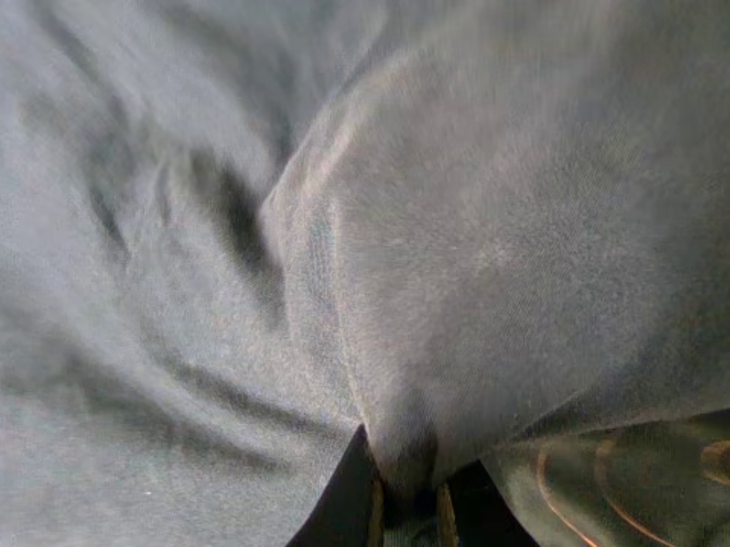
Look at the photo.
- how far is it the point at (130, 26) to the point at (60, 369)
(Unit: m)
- 0.128 meters
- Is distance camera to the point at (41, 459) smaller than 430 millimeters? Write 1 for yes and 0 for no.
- 1
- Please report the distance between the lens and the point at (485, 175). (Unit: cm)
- Roughly 12.8 centimeters from the viewpoint.
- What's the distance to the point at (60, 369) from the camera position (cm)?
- That's 19.8 centimeters.
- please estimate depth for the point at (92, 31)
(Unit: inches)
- I'd say 7.0 inches.
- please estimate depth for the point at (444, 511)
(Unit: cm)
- It's 6.3 centimeters away.
